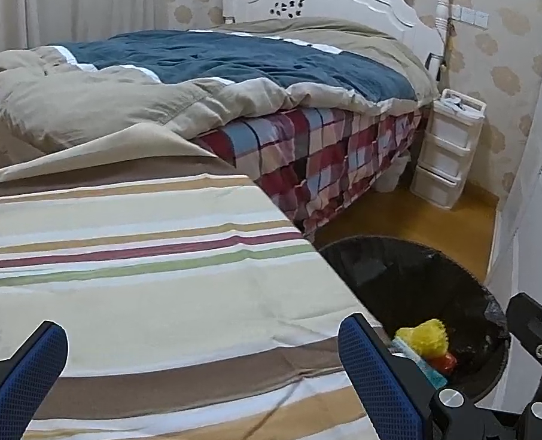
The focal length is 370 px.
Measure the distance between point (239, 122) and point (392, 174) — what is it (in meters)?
1.340

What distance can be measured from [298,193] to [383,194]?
1134mm

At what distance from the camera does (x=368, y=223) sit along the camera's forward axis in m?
1.618

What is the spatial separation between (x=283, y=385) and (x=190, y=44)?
1460mm

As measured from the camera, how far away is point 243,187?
0.409 m

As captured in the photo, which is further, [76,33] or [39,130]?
[76,33]

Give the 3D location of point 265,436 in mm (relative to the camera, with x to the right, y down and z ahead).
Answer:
(2, 117, 176)

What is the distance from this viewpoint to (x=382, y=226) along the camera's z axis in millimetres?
1606

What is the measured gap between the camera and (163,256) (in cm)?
29.0

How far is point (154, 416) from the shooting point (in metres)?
0.174

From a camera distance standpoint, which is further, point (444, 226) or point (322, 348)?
point (444, 226)

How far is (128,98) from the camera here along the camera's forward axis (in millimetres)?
507

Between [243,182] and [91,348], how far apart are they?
26.2 cm

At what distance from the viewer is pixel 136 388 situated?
18.7 cm

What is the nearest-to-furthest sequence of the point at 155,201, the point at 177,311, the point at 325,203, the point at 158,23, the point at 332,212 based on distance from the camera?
the point at 177,311, the point at 155,201, the point at 325,203, the point at 332,212, the point at 158,23

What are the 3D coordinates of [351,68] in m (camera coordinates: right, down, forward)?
(0.308, -0.538, 1.230)

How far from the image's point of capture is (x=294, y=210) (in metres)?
0.870

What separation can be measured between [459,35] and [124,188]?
209.9 centimetres

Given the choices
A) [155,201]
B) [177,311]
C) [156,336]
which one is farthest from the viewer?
[155,201]

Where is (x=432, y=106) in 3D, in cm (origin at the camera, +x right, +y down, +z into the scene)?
(84.6, -56.3, 168.8)

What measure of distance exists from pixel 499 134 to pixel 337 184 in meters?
1.434

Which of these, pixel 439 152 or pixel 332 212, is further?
pixel 439 152

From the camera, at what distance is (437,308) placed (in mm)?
474
